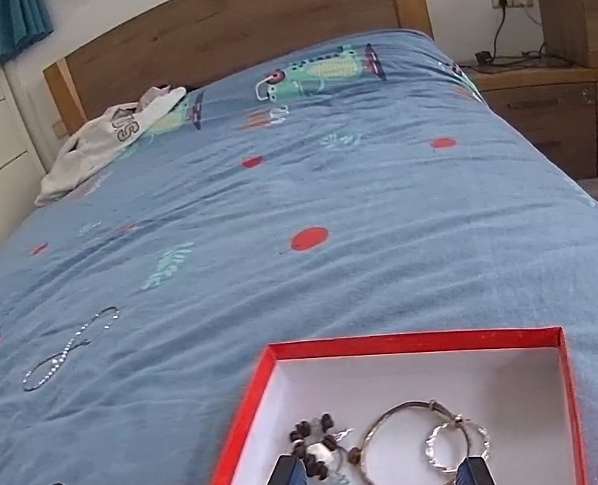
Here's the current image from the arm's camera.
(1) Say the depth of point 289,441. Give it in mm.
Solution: I'd estimate 292 mm.
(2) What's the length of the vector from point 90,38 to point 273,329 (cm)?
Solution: 191.5 cm
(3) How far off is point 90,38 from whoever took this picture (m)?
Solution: Approximately 1.758 m.
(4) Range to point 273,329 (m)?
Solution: About 0.405 m.
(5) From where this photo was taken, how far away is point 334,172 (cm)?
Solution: Close to 70.5 cm.
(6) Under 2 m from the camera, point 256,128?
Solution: yes
